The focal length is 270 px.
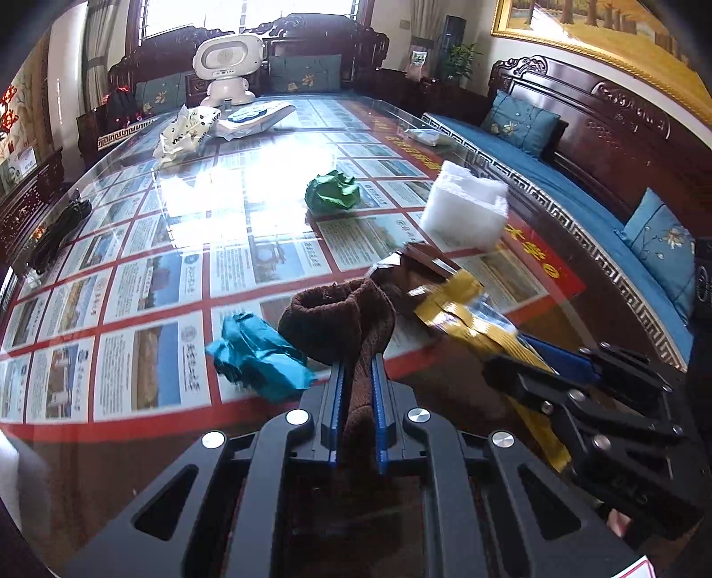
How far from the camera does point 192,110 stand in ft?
1.159

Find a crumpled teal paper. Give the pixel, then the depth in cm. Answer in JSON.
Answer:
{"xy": [258, 356], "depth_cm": 10.7}

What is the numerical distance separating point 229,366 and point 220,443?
5.0 centimetres

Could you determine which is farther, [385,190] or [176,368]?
[385,190]

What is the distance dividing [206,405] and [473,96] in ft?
6.172

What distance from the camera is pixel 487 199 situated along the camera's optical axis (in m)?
0.255

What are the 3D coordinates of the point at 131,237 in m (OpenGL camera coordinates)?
(-0.240, 0.064, -0.212)

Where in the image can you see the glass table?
(156, 276)

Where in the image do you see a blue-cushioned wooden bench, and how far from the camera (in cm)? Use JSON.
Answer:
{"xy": [579, 196], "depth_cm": 85.1}

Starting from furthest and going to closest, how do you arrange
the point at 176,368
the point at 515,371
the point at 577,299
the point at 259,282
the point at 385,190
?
1. the point at 385,190
2. the point at 577,299
3. the point at 259,282
4. the point at 176,368
5. the point at 515,371

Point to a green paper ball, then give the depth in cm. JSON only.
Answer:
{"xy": [332, 191], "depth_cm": 24.9}

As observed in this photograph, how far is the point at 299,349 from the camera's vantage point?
4.81 inches

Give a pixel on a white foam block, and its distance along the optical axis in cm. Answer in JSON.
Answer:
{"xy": [463, 209], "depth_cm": 23.8}

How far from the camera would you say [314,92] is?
1.487 metres

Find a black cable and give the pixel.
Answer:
[58, 227]

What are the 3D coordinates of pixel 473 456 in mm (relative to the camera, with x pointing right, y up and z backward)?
(32, -44, -61)

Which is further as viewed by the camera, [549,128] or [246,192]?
[549,128]

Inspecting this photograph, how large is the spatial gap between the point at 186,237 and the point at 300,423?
227mm

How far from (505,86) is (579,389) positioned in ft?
6.612

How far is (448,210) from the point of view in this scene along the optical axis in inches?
9.69

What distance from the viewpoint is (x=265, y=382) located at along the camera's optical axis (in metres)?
0.109

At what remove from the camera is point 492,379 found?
0.113m

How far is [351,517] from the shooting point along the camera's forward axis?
0.337 feet
